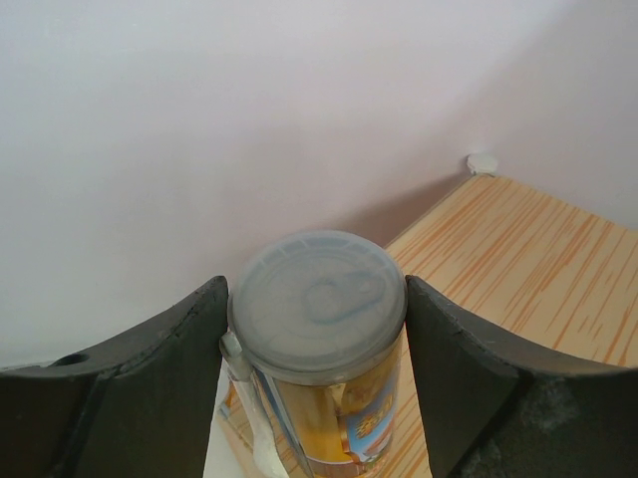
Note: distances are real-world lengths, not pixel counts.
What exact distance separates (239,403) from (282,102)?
0.930ft

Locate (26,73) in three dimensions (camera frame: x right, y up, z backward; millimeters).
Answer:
(-256, 144, -332)

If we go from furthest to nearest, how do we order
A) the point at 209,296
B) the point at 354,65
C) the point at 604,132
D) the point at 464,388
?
the point at 604,132 → the point at 354,65 → the point at 209,296 → the point at 464,388

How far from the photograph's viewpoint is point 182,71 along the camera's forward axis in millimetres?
354

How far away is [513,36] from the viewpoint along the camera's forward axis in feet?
1.275

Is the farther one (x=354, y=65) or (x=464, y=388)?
(x=354, y=65)

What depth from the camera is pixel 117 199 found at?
43.8 cm

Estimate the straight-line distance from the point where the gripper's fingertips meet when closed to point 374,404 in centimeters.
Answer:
5.4

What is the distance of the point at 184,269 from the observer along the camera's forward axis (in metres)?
0.533

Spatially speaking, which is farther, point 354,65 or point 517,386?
point 354,65

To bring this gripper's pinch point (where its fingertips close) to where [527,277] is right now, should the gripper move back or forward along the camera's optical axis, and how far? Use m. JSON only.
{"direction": "forward", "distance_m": 0.203}

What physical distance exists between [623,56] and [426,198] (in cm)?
26.2

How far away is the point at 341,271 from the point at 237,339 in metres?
0.047

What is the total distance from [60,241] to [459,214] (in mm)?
467

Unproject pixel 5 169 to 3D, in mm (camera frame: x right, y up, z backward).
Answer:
(-322, 71, -391)

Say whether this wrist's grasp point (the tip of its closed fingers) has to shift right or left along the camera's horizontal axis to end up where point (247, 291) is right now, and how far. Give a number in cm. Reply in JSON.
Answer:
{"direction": "left", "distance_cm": 2.6}

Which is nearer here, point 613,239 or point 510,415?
point 510,415

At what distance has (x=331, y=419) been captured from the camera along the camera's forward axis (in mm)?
153

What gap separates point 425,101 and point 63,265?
0.485m

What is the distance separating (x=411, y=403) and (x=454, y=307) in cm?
18.9

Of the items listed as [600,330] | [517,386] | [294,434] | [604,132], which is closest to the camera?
[517,386]

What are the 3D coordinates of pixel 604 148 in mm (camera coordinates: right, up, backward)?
(379, 122, -514)

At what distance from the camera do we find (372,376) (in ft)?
0.460

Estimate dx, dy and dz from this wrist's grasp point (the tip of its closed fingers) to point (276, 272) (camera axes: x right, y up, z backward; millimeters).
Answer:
(-16, 6, -5)

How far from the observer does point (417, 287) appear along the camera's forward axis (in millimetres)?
130

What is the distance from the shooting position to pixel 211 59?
351mm

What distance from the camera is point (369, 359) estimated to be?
0.133 metres
